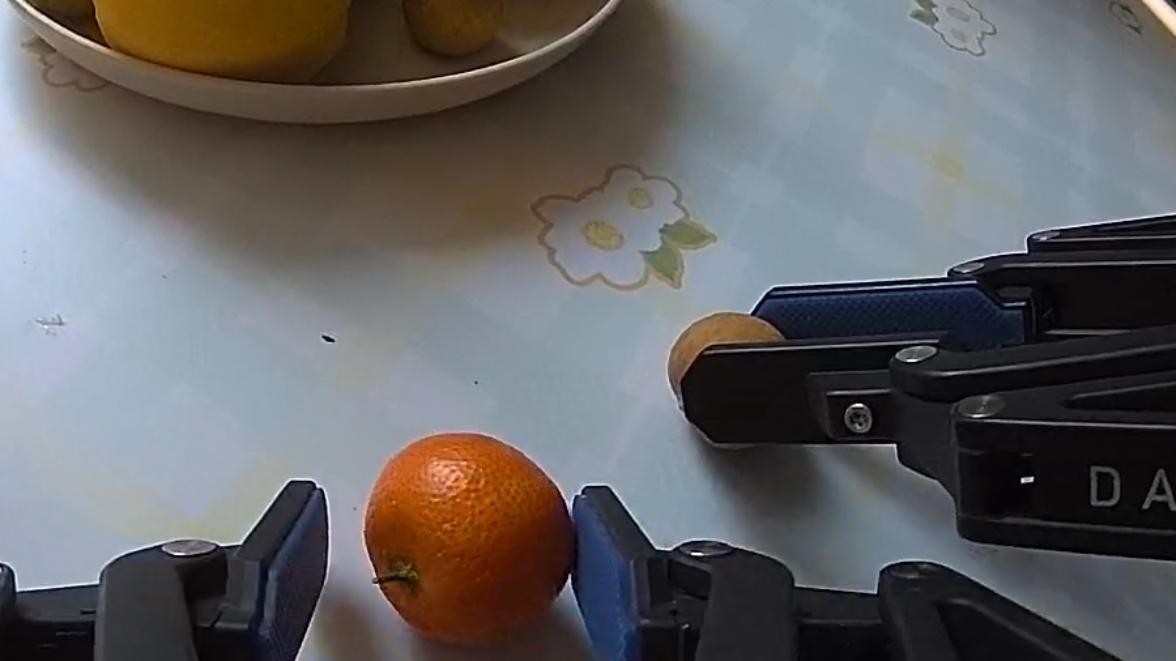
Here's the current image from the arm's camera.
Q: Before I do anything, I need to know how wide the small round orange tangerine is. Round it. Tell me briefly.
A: The estimated width of the small round orange tangerine is 3 cm.
